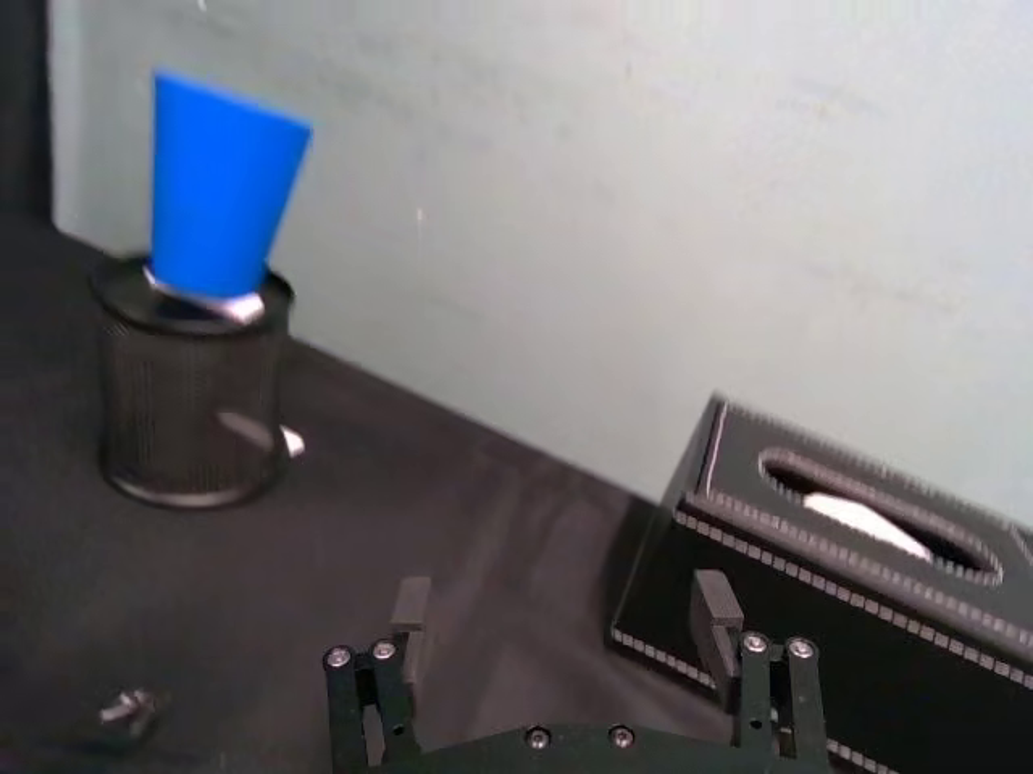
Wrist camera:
distance between the blue cup at (228, 153) and the black tissue box at (924, 640)	33.5 centimeters
the blue cup camera range	24.6 centimeters
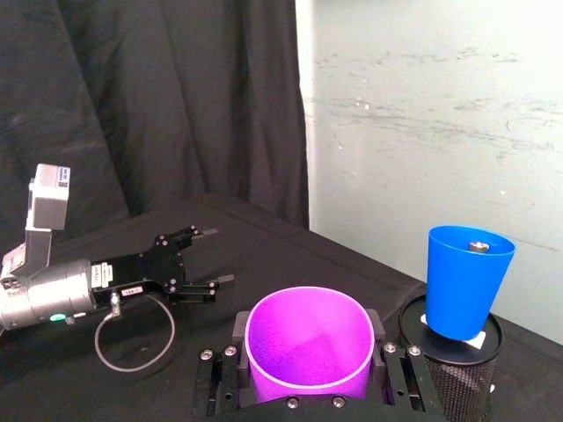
distance between the blue cup at (466, 270) and the purple cup at (310, 343)	15.3 centimeters
the blue cup at (466, 270) camera range	25.8 centimeters
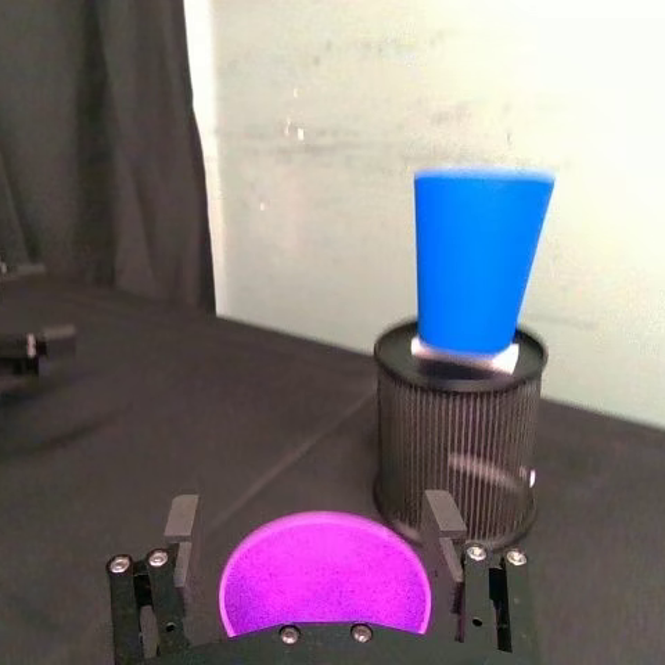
the blue cup camera range	23.4 centimeters
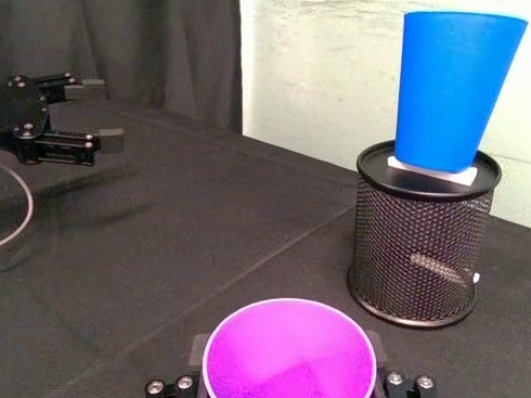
the purple cup at (289, 371) camera range	16.7 centimeters
